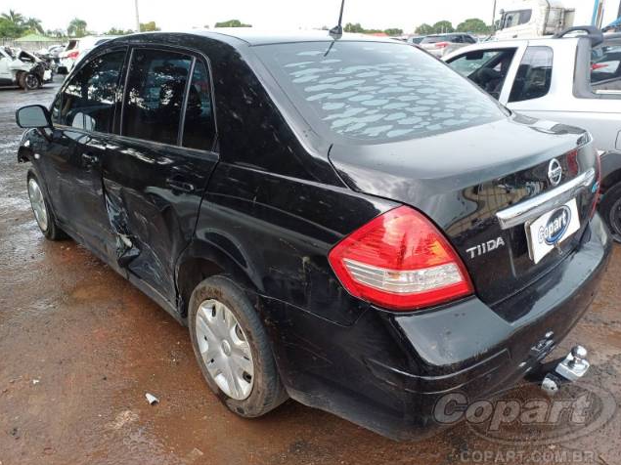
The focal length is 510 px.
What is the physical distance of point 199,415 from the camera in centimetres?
238

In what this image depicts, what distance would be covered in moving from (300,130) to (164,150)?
915mm

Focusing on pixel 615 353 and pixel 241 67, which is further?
pixel 615 353

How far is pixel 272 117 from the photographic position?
192 cm

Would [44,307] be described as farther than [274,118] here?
Yes

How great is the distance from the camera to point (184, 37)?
8.11ft

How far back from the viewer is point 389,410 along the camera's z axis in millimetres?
1649

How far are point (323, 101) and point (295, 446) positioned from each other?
1.47 meters

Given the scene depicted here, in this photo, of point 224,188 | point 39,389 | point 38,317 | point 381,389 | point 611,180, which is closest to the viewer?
point 381,389

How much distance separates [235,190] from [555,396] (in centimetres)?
180

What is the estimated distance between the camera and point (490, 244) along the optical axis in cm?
168

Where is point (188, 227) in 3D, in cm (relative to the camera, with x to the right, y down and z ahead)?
(-55, -2, 230)

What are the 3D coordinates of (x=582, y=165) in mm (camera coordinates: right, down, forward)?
(1128, -278, 2097)

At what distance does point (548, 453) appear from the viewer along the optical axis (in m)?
2.09

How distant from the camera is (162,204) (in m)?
2.45

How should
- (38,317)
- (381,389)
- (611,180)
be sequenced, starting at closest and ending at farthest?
1. (381,389)
2. (38,317)
3. (611,180)

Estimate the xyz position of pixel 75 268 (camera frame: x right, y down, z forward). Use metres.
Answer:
(-1.85, 0.28, 3.99)

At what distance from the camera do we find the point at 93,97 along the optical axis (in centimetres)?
323

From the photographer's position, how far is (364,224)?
1.59 meters

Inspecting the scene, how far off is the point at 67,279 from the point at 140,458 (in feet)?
6.81

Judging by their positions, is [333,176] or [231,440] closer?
[333,176]

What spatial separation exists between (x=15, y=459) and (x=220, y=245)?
1262 millimetres

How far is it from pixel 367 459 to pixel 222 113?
1.57 metres
